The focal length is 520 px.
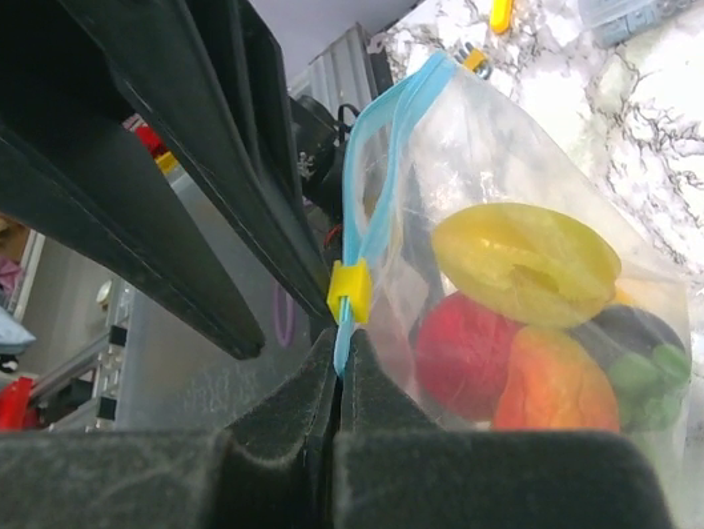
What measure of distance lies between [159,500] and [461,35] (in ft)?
2.03

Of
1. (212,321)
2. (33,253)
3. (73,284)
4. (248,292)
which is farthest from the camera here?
(73,284)

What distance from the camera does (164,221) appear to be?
0.12 meters

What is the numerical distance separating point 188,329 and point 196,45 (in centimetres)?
65.6

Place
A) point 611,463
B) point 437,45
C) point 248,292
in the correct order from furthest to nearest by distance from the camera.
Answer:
1. point 248,292
2. point 437,45
3. point 611,463

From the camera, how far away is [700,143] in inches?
13.97

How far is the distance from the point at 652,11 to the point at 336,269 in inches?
16.43

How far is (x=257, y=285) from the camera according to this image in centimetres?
63.6

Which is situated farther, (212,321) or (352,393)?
(212,321)

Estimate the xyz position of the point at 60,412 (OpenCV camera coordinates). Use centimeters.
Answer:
(-48.1, 24.4, 86.9)

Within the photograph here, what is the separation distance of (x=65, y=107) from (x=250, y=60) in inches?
1.94

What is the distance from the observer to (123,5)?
86mm

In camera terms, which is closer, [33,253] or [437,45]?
[437,45]

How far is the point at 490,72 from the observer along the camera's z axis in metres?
0.52

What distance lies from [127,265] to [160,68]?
1.62 inches

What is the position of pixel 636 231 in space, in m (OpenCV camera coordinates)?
(0.201, -0.024, 0.360)

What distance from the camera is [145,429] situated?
0.68 meters

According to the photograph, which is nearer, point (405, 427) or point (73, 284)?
point (405, 427)

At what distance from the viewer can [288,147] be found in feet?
0.46

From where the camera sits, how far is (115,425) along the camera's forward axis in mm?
734

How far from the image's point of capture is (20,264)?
2070mm

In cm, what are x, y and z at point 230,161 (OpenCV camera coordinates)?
(-2.4, -2.0, 10.4)

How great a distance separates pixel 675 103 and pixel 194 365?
57.7cm
